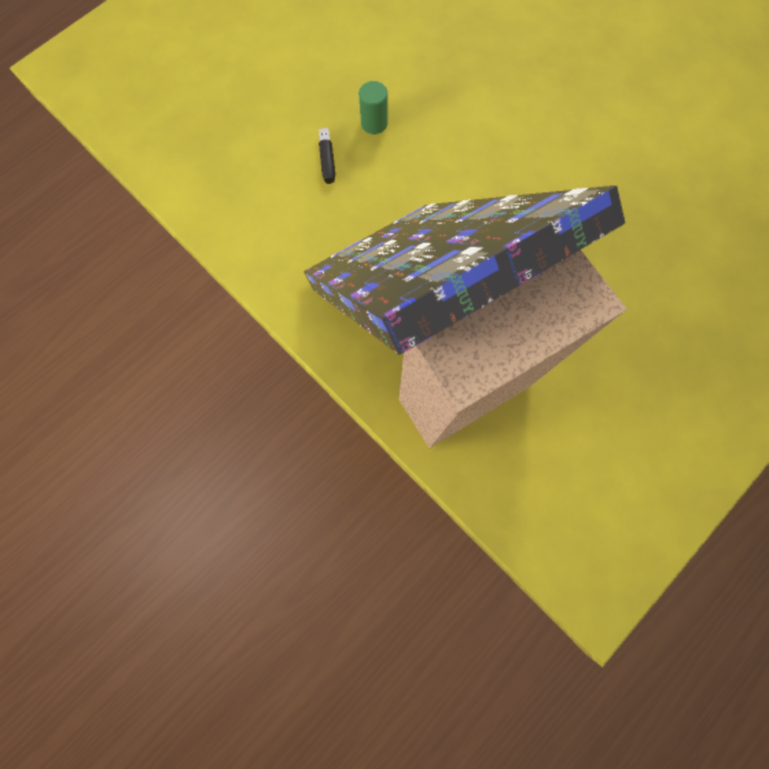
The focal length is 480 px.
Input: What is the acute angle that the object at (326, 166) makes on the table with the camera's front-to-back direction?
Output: 5°
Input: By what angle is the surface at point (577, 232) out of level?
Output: 36°
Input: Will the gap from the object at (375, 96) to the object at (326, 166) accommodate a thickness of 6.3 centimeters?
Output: No
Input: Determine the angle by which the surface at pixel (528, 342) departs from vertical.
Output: 90°
